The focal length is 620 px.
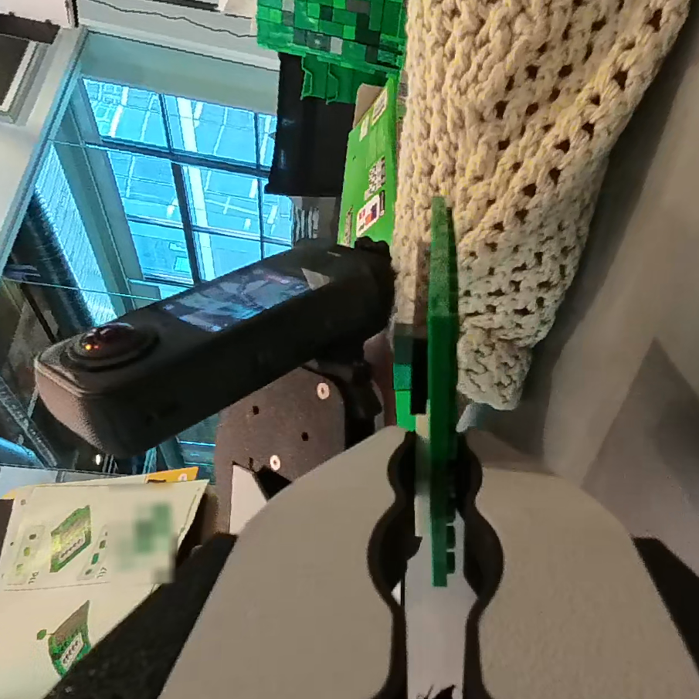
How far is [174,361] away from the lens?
190 mm

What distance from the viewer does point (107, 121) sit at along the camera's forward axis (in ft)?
17.962

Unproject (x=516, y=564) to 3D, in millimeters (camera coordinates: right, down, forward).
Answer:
(24, 31, 83)

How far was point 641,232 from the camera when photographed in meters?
0.172

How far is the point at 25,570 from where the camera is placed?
0.546m

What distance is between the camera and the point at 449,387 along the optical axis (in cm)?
10.7

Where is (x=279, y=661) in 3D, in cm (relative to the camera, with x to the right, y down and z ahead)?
(-0.8, 3.8, 7.0)

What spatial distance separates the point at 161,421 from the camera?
0.190 meters

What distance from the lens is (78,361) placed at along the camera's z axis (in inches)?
7.41

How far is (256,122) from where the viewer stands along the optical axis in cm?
532.4

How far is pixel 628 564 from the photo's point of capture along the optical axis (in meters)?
0.081
